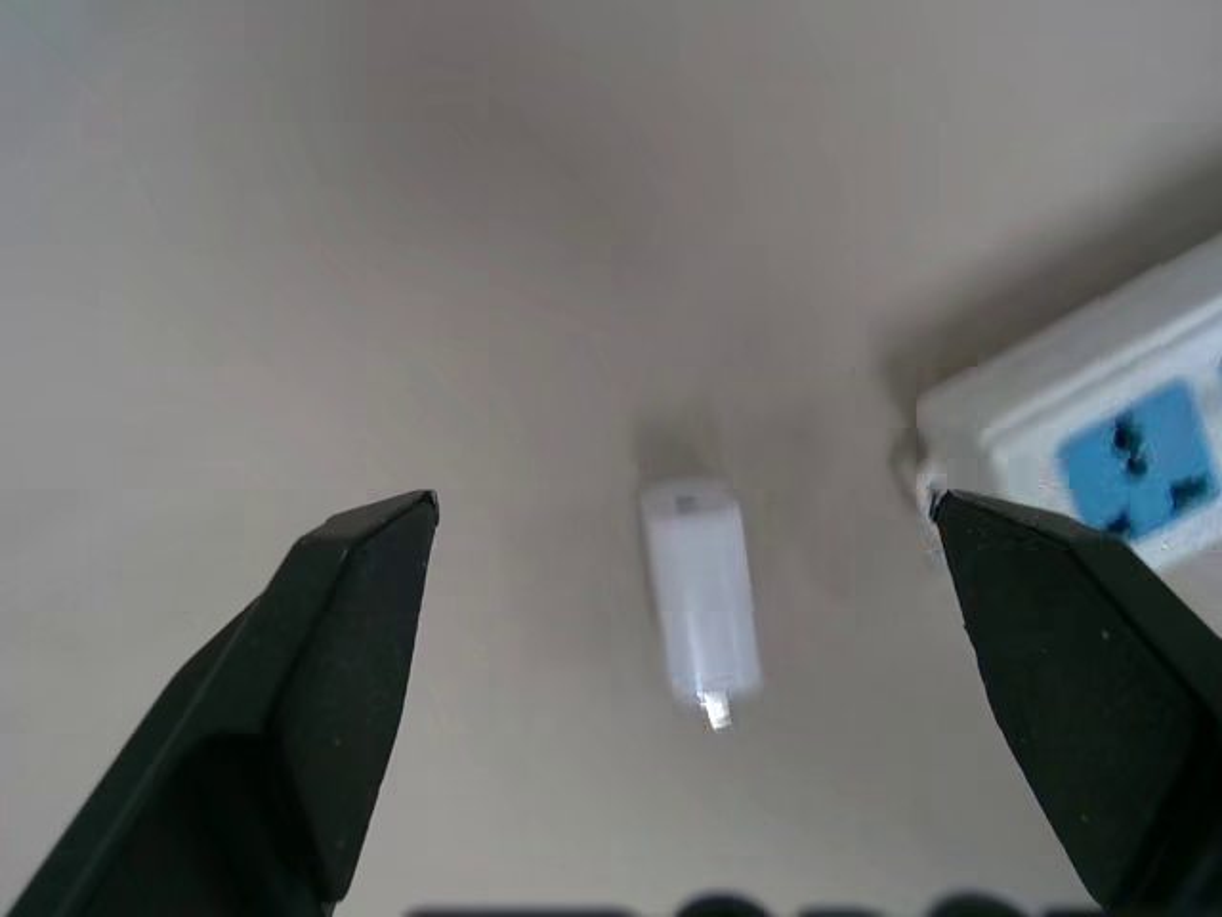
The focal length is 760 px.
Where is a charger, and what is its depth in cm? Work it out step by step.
Location: (697, 593)
Opposite edges: (656, 609), (751, 595)
Size in pixels = sqrt((751 - 656)**2 + (609 - 595)**2) = 96 px
Real size ~ 2.3 cm
Depth = focal length * real size / size in pixels = 760 * 2.3 / 96 = 18.2 cm
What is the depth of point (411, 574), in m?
0.09
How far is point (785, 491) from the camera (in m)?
0.21
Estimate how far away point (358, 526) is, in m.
0.08
